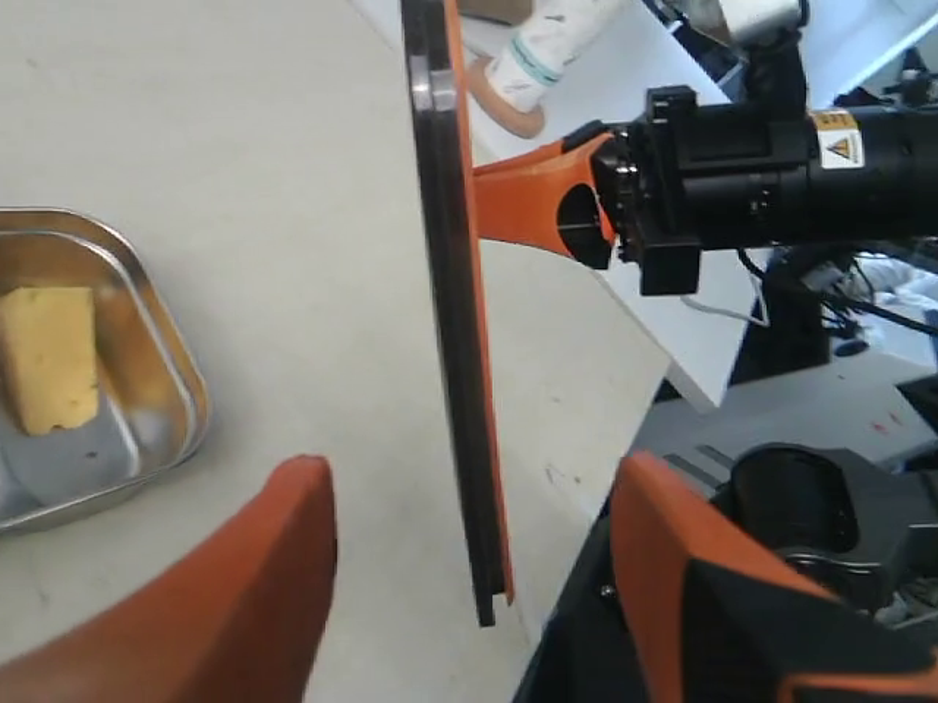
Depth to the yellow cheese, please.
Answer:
The camera is 34.8 centimetres from the yellow cheese.
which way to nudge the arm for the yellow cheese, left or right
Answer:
That's left.
